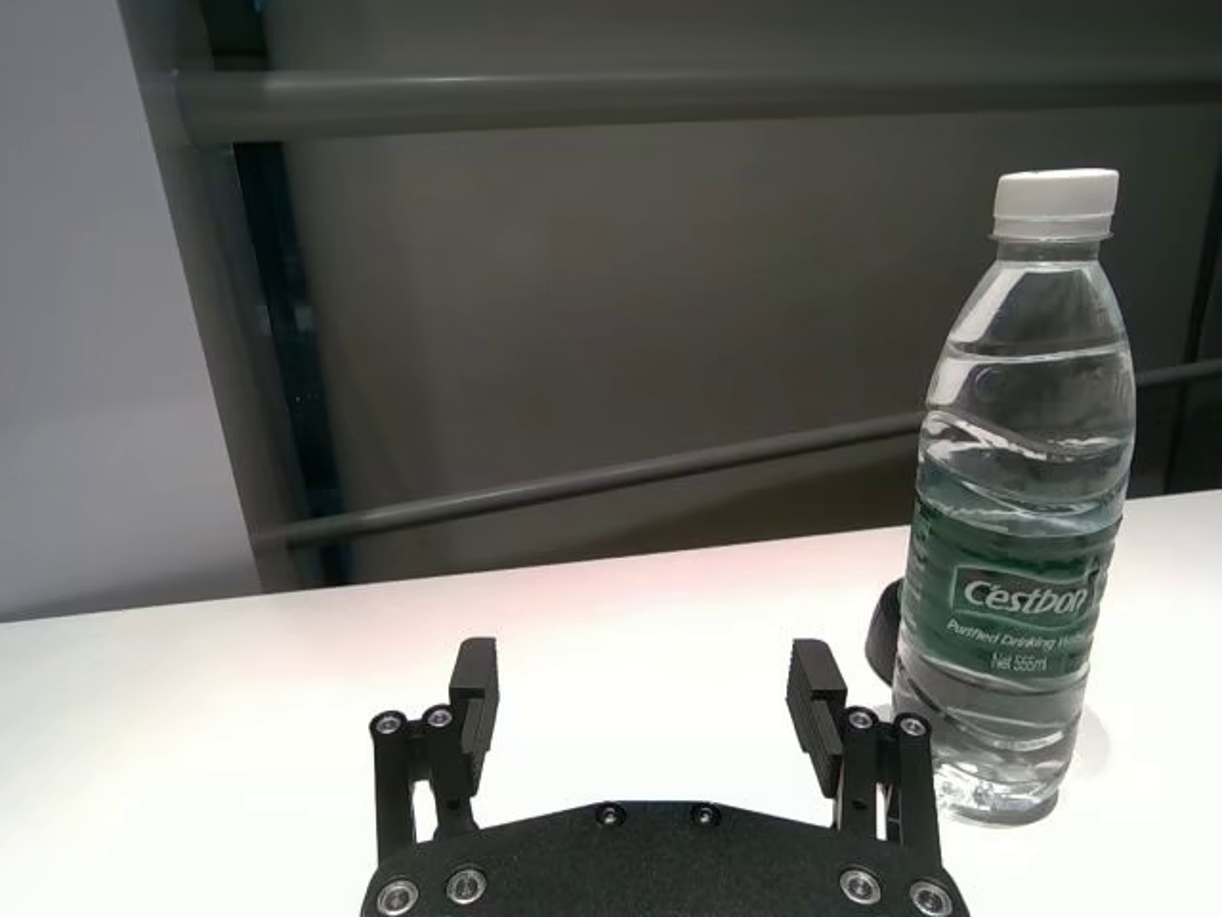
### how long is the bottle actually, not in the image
221 millimeters

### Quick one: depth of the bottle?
222 millimeters

